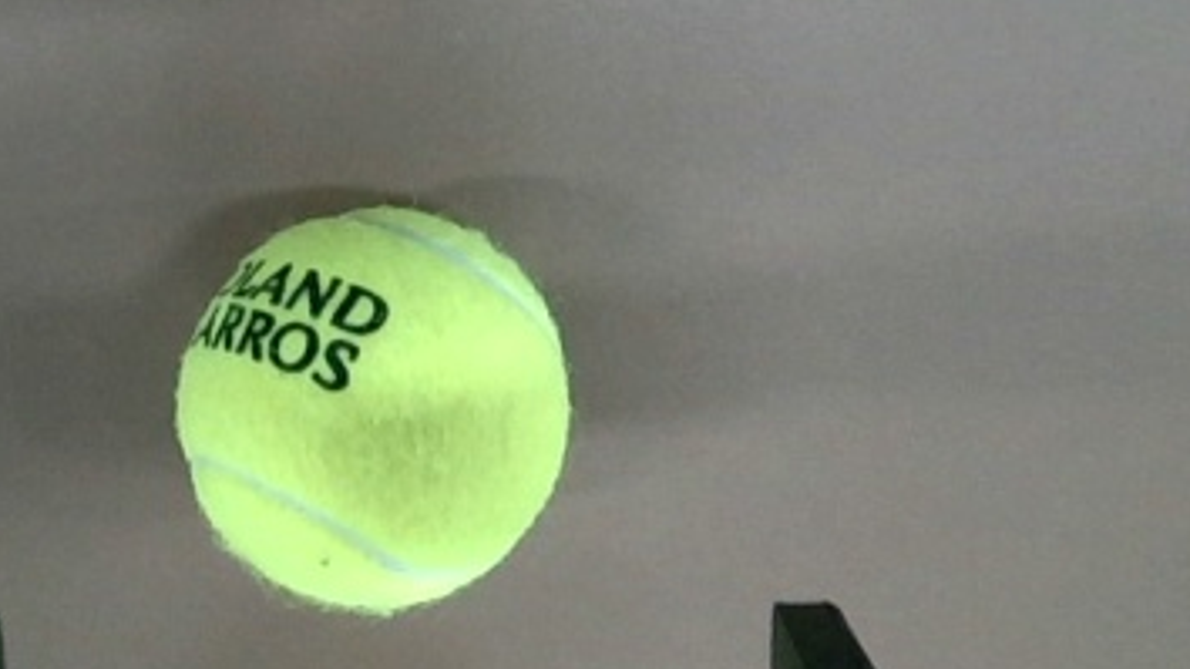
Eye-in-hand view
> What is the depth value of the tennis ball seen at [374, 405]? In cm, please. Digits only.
20.2
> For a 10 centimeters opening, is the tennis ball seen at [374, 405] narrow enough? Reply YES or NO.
YES.
